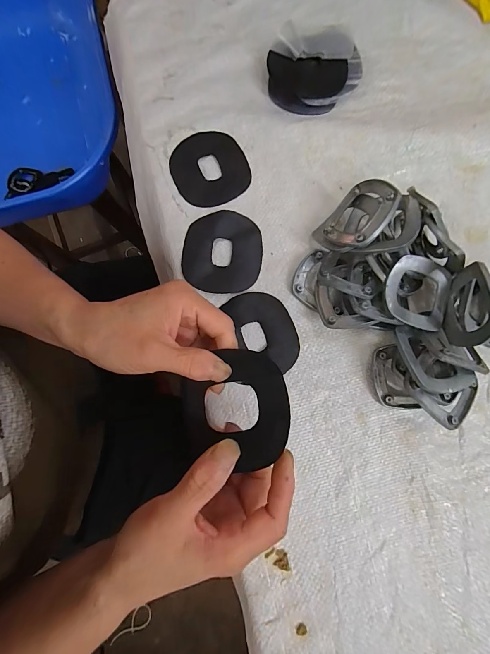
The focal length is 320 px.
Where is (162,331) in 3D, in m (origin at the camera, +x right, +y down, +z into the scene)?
(-0.053, 0.002, 0.203)

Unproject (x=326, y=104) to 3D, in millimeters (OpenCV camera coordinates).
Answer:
(87, -239, 332)

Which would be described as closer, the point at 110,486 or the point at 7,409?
the point at 7,409

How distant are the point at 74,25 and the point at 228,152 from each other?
0.621 metres

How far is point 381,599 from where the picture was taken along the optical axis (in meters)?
0.264

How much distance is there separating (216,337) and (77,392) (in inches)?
8.12

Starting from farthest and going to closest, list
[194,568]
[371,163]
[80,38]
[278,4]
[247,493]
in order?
[80,38] > [278,4] > [371,163] > [247,493] > [194,568]

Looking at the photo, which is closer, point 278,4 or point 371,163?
point 371,163

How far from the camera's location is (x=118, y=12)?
1.144 ft

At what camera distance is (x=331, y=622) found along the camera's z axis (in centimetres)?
26.0

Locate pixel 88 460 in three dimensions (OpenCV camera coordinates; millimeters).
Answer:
(-172, 145, 347)

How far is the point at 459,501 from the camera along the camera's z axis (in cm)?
27.6

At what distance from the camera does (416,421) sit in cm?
28.6

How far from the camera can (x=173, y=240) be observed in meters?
0.308

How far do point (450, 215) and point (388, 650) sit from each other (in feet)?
1.259

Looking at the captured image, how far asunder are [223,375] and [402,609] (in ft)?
0.803

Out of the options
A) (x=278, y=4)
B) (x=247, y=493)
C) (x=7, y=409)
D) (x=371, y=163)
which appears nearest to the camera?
(x=247, y=493)

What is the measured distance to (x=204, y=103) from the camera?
33.1 cm

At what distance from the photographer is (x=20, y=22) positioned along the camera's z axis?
0.628 meters

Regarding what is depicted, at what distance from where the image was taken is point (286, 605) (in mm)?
262

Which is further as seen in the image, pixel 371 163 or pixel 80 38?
pixel 80 38

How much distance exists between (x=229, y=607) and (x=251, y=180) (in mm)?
1098

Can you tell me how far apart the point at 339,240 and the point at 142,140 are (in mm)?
234
